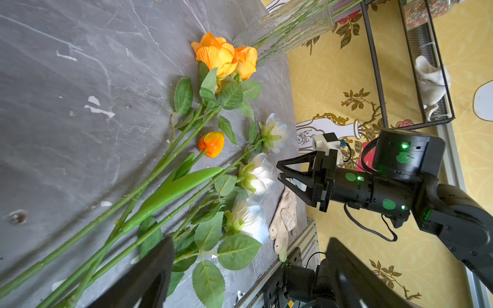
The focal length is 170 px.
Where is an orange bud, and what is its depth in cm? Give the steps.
Location: (211, 142)
Edge pixels: (206, 150), (222, 132)
Size in the image = sqrt((222 - 206)**2 + (150 - 132)**2) = 24 px
True size ~ 3.7 cm
Distance from the camera = focal length * true size / size in the image = 170 * 3.7 / 24 = 26.2 cm
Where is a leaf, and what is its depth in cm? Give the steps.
Location: (238, 248)
Edge pixels: (222, 242), (252, 261)
Size in the image = sqrt((252 - 222)**2 + (261 - 242)**2) = 36 px
True size ~ 4.5 cm
Distance from the camera = focal length * true size / size in the image = 170 * 4.5 / 36 = 21.2 cm
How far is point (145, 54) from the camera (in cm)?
21.7
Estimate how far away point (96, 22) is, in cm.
17.9
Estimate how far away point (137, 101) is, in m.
0.202
